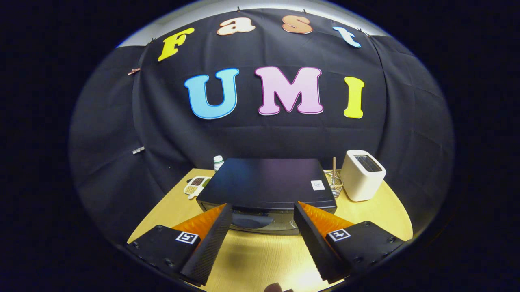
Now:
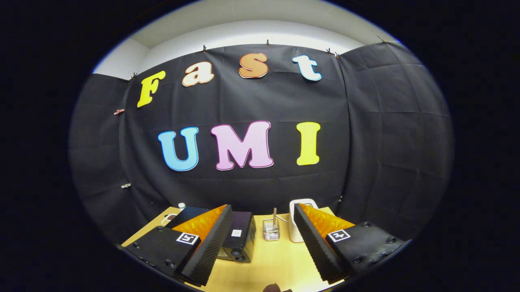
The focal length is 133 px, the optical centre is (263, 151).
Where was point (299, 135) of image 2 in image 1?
[347, 87]
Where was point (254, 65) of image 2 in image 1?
[298, 24]
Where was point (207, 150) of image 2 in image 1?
[249, 92]
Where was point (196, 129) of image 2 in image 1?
[236, 71]
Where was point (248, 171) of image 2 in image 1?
[293, 118]
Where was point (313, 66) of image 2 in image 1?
[352, 37]
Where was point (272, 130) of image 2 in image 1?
[322, 78]
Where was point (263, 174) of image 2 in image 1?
[310, 123]
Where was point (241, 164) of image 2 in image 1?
[289, 108]
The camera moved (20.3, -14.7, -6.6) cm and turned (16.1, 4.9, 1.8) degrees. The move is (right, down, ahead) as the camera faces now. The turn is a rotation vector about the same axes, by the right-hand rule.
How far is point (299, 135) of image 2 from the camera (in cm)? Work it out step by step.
Same point in image 1: (347, 87)
Lens distortion: too large to triangulate
Estimated depth: about 78.3 cm
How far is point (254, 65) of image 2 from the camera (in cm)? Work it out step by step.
Same point in image 1: (298, 24)
Lens distortion: too large to triangulate
Estimated depth: about 68.6 cm
